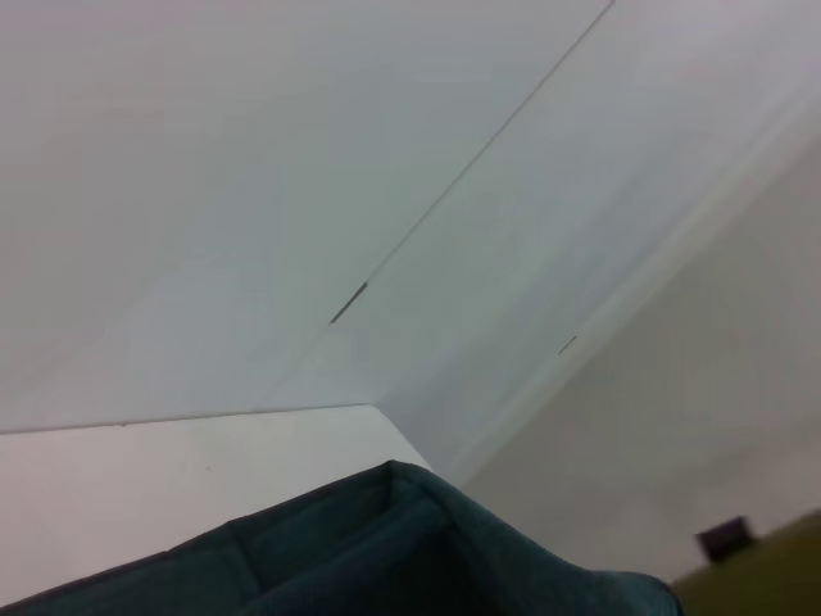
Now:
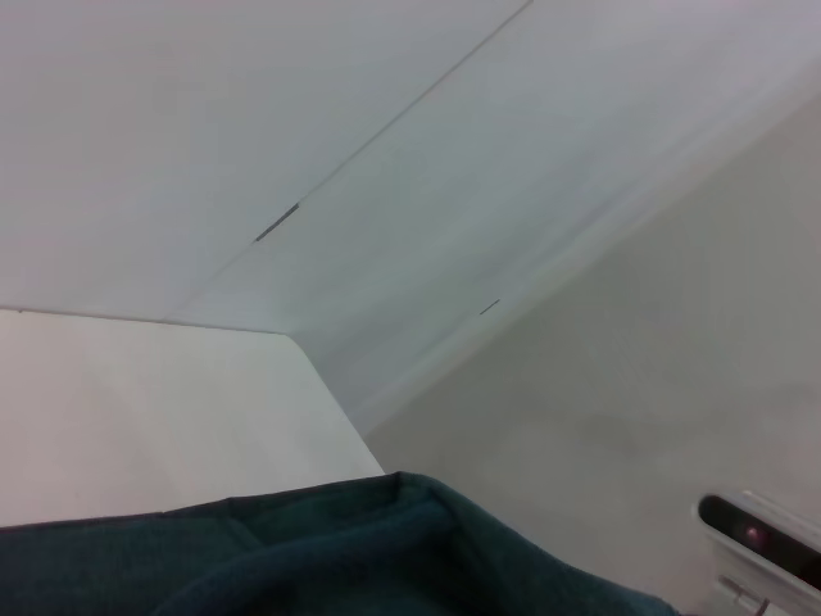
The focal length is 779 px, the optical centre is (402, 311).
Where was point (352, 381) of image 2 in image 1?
[439, 437]
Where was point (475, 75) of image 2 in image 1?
[519, 135]
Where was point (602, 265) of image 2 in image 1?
[677, 284]
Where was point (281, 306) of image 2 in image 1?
[362, 378]
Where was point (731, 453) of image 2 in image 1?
out of view
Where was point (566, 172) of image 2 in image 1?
[625, 205]
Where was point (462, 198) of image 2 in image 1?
[524, 248]
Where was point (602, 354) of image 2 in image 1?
[691, 376]
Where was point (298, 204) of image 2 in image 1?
[366, 283]
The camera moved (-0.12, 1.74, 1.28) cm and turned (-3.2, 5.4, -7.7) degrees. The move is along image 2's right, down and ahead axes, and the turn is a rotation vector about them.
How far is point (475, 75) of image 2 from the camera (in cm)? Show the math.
Same point in image 1: (519, 135)
Lens distortion: small
Corrected for the turn = (519, 135) rotated by (3.2, -5.4, 7.7) degrees = (471, 103)
Parallax in y = 103 − 75 = 28 px
Pixels from centre = 103 − 311 = -208 px
Depth = (focal length × move down − pixels from centre × move ahead) ÷ parallax = (779 × 1.74 − (-208) × 1.28) ÷ 28 = (1355.46 − (-266.24)) ÷ 28 = 1621.7 ÷ 28 = 57.9 cm
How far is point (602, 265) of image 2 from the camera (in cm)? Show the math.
Same point in image 1: (677, 284)
Lens distortion: small
Corrected for the turn = (677, 284) rotated by (3.2, -5.4, 7.7) degrees = (602, 273)
Parallax in y = 273 − 265 = 8 px, too small to triangulate
Estimated depth ≈ 168.7 cm
